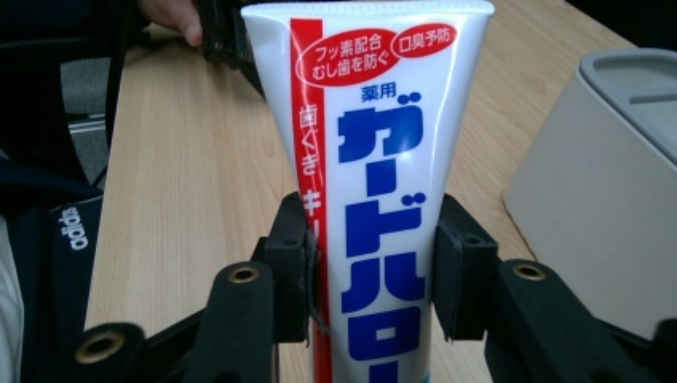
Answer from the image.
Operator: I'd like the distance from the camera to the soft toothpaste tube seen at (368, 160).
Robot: 7.4 centimeters
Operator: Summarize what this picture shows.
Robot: A black gripper holds an upright white toothpaste tube with blue and red Japanese lettering over a light wooden table, with a beige container to the right and part of a person at the upper left.
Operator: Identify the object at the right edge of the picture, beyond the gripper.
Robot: It is a beige, box-like plastic container with a grey top.
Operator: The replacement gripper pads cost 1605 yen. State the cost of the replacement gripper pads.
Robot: The replacement gripper pads cost 1605 yen.
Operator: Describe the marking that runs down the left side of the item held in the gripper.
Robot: It is a vertical red stripe with white Japanese characters on it.
